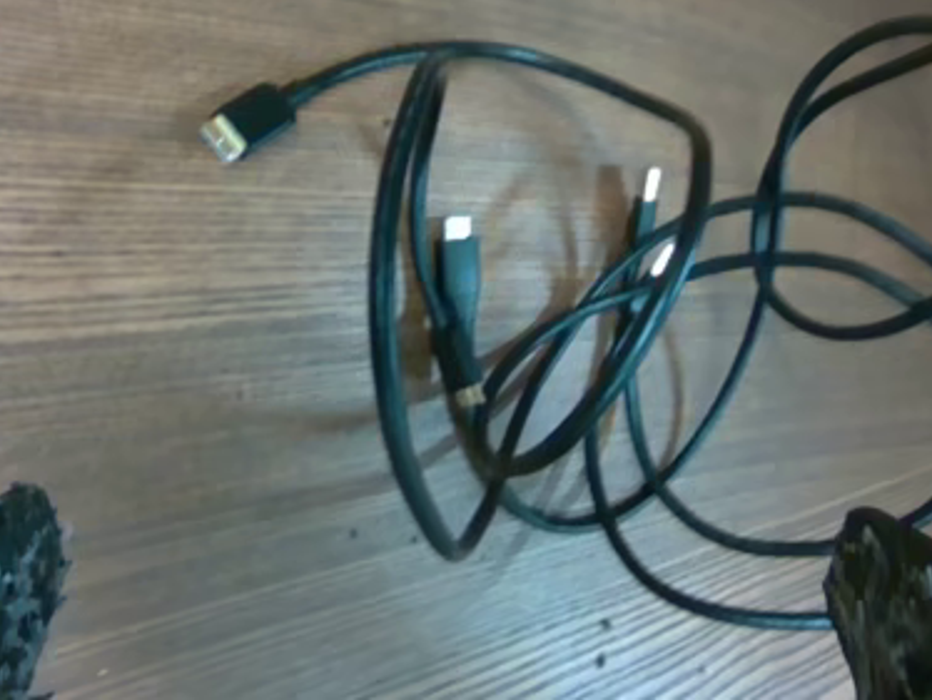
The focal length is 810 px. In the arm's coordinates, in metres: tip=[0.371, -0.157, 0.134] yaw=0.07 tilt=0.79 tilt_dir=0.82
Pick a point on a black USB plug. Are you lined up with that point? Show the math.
Black USB plug: at (252, 115)
Spot straight below the gripper: (122, 398)
Offset right in the image: about 0.029 m
Offset up in the image: about 0.077 m
Image right, in the arm's axes = (cos(yaw), sin(yaw)) = (cos(0.07), sin(0.07)) = (0.998, 0.070)
Image up, in the arm's axes = (-sin(yaw), cos(yaw)) = (-0.070, 0.998)
Move = offset right * image right + offset up * image up = 0.029 * (0.998, 0.070) + 0.077 * (-0.070, 0.998) = (0.024, 0.079) m
Goal = tip + move = (0.371, -0.157) + (0.024, 0.079) = (0.395, -0.078) m
Length of the move = sqrt(0.024^2 + 0.079^2) = 0.083 m
Lined up (within 0.02 m)? 0.083 >= 0.02, so no
